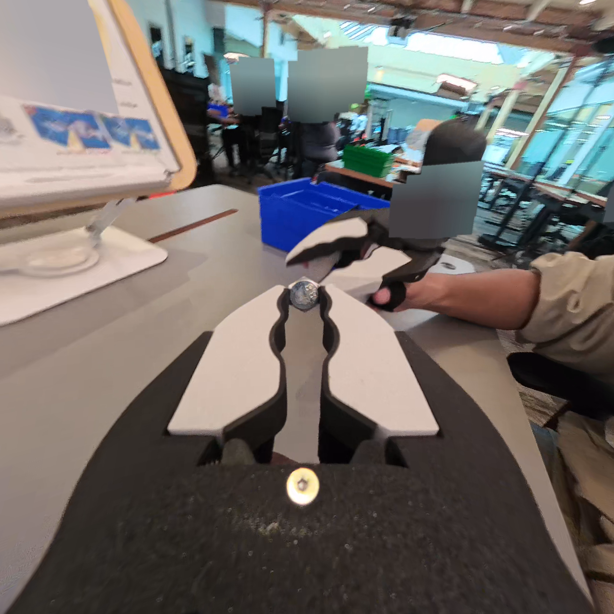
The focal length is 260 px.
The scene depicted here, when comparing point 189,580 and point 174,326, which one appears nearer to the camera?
point 189,580

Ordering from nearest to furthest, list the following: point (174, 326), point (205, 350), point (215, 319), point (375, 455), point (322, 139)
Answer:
point (375, 455) → point (205, 350) → point (174, 326) → point (215, 319) → point (322, 139)

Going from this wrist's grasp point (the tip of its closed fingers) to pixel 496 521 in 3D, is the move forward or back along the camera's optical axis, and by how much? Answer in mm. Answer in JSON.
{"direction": "back", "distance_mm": 96}

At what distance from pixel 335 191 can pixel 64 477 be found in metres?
0.618

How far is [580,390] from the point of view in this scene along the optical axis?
1.226ft

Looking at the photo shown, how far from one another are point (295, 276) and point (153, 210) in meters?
0.360

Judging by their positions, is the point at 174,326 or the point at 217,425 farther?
the point at 174,326

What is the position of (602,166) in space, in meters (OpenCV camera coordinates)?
(4.152, -1.976, 3.622)

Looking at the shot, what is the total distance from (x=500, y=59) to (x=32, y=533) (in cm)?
761.8

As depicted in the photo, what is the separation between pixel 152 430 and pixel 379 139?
4.047 m

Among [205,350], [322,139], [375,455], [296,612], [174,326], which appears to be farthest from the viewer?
[322,139]

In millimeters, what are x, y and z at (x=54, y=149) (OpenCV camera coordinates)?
(-240, -150, 245)

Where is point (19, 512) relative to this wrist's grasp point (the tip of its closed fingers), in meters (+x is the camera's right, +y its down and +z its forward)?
(-0.175, 0.135, 0.014)

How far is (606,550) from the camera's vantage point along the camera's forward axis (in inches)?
10.43

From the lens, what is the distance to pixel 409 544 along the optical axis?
4.2cm

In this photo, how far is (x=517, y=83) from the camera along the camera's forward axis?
483.9 cm

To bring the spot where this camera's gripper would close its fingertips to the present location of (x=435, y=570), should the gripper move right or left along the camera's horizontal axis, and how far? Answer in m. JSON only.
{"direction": "right", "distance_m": 0.021}

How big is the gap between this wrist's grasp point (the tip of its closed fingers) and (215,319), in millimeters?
213

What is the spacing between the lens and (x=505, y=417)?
283mm

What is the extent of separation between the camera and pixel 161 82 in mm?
345

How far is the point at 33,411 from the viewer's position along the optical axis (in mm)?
203

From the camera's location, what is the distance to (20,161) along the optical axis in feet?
0.738

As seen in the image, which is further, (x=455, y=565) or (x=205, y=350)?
(x=205, y=350)

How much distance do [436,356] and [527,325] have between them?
0.527ft

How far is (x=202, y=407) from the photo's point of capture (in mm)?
68

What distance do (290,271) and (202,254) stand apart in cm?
15.4

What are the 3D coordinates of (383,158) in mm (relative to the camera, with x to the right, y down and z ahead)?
(459, -885, 1538)
